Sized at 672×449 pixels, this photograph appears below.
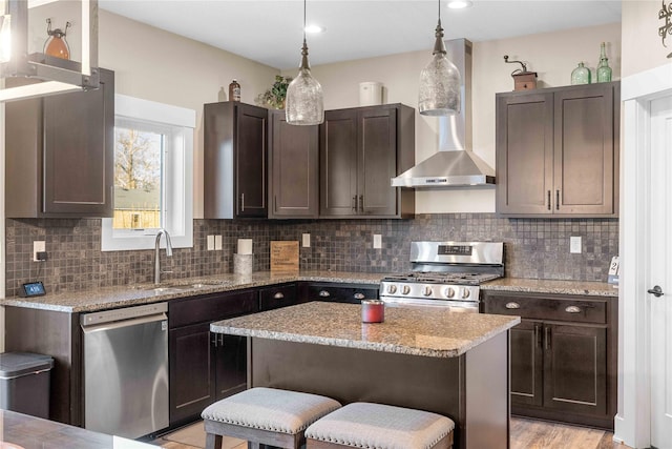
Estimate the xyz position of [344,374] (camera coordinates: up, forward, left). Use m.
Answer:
(-0.65, 2.76, -0.04)

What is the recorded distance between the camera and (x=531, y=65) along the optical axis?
16.2 feet

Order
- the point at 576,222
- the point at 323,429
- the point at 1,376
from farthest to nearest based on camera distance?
the point at 576,222
the point at 1,376
the point at 323,429

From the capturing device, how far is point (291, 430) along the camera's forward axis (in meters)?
2.37

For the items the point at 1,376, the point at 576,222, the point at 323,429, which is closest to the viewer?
the point at 323,429

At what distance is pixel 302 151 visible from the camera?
544 cm

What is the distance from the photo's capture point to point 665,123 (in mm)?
3711

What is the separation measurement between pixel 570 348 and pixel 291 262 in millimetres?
2613

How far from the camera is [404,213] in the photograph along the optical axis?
5.23 m

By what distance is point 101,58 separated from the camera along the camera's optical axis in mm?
4285

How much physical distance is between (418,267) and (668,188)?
2.16 metres

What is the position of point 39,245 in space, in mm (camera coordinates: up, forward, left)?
(-128, 3883, 1806)

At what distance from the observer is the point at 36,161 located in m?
3.56

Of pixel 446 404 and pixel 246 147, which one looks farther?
pixel 246 147

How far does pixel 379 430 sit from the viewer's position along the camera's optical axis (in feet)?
7.32

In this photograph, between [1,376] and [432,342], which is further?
[1,376]

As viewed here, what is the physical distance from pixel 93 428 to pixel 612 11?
166 inches

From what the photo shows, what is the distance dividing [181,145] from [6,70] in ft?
12.6

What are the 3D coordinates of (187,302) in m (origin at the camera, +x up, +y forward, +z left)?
(-0.50, 4.08, 0.95)

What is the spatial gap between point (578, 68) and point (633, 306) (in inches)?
69.7

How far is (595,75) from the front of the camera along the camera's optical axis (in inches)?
184

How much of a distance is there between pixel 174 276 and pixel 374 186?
5.73 ft

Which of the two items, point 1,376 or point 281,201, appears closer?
point 1,376
